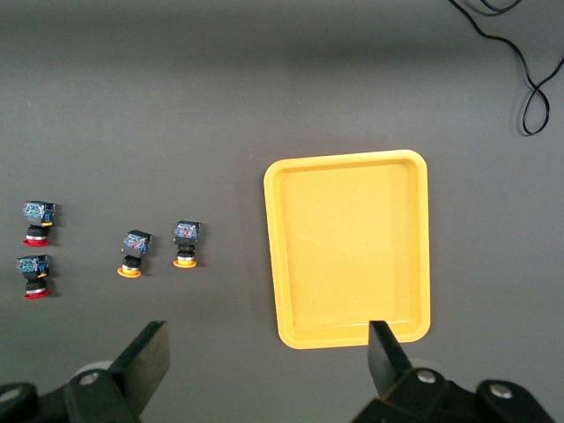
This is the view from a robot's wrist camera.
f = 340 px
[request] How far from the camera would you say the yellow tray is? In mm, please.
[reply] 587
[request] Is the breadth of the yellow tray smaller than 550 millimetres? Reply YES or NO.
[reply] YES.
